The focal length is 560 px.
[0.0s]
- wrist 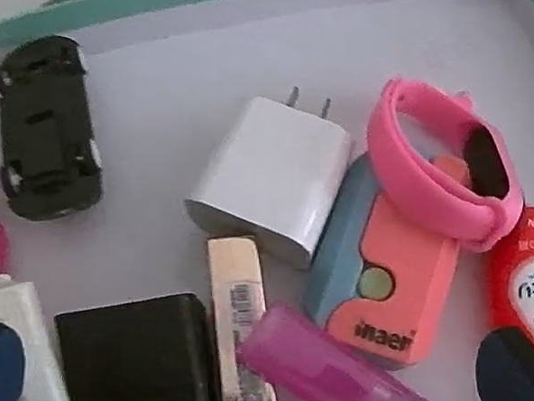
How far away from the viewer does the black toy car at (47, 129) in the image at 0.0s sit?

It's roughly 183 mm from the lens.

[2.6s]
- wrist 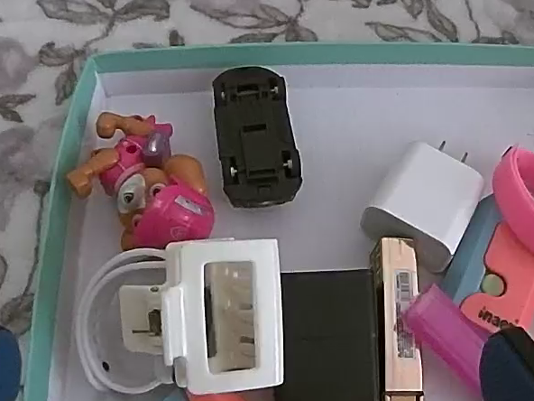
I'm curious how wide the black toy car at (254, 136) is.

Around 34 mm across.

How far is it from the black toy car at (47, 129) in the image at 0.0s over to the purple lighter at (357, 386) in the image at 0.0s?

approx 130 mm

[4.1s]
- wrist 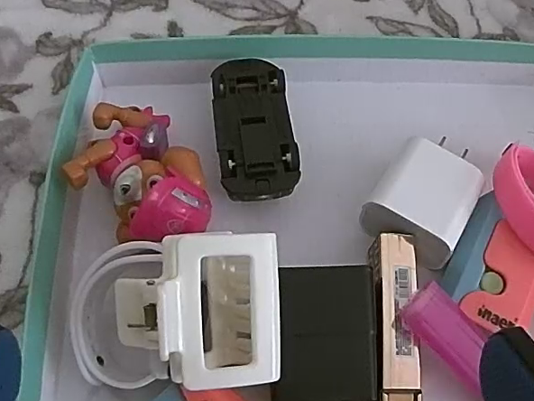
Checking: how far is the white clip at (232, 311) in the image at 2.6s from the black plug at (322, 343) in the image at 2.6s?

It's about 36 mm.

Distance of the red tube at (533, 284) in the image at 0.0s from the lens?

Maybe 155 mm.

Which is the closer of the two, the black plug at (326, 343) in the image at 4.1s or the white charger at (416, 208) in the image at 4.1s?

The black plug, I think.

